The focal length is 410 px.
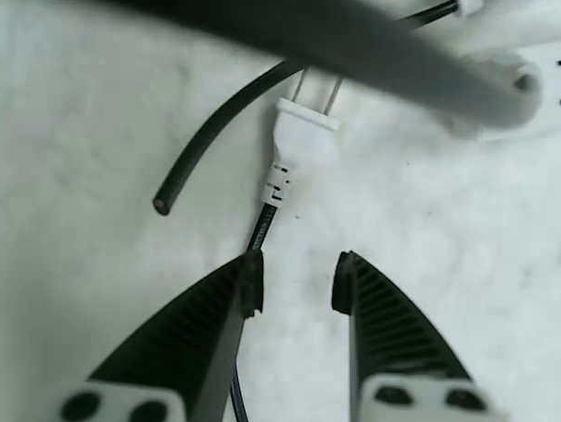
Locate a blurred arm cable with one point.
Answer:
(337, 32)

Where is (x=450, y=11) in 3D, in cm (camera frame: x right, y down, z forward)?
(5.8, -6.8, 14.2)

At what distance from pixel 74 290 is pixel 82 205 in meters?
0.036

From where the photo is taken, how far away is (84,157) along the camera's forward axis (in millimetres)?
165

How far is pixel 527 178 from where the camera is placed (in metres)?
0.153

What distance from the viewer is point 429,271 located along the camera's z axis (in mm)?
161

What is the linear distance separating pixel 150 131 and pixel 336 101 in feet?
0.236

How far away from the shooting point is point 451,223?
0.157m

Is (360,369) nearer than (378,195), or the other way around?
(360,369)

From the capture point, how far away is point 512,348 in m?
0.163

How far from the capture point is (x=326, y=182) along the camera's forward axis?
0.521ft

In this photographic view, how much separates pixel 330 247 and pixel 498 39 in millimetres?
96

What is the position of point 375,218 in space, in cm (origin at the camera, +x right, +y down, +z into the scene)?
(3.7, 0.3, 16.0)

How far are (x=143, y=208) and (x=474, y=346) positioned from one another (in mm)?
143

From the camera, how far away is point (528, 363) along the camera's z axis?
0.163 metres

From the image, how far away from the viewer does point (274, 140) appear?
0.503 ft

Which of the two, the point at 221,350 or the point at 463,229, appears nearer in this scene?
the point at 221,350
